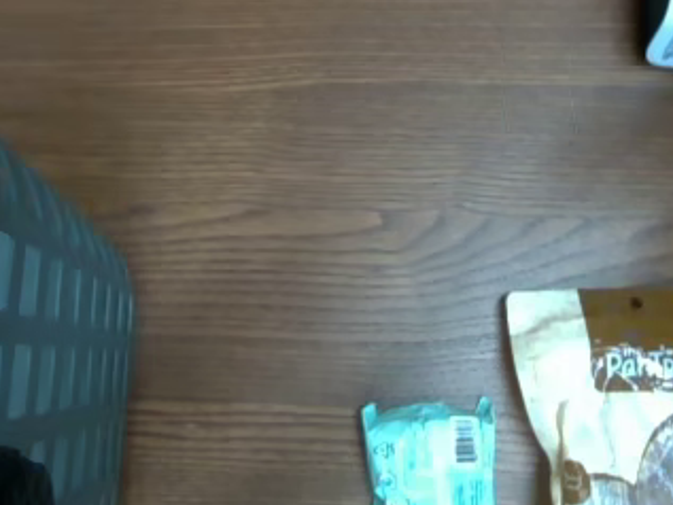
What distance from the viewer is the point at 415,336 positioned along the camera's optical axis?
1.397 feet

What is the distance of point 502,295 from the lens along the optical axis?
427 millimetres

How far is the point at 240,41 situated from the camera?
46.6 cm

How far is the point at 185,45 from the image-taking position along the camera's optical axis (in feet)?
1.535

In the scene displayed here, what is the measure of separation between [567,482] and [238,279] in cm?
22.7

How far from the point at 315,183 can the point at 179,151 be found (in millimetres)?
92

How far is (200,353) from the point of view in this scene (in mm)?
432

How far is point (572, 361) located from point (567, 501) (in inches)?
2.98

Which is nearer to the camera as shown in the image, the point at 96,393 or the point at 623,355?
the point at 96,393

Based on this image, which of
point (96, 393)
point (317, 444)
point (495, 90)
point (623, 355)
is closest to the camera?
point (96, 393)

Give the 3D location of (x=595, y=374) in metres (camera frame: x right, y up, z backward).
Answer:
(0.147, -0.069, -0.384)

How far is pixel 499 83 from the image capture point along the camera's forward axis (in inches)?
17.73

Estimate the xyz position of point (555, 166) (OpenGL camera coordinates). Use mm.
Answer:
(141, 56, -438)

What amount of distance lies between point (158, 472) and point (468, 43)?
33.7 cm

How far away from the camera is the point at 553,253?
1.408 feet

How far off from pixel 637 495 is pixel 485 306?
5.32 inches

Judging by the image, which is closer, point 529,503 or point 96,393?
point 96,393

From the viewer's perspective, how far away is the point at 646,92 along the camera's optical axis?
443 mm

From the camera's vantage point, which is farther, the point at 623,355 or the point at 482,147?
the point at 482,147

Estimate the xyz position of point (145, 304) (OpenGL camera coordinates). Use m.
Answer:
(-0.119, -0.033, -0.439)

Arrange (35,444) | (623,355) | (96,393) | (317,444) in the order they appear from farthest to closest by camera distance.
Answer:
(317,444), (623,355), (96,393), (35,444)

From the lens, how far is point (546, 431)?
1.256ft

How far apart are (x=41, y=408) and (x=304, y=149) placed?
0.791ft
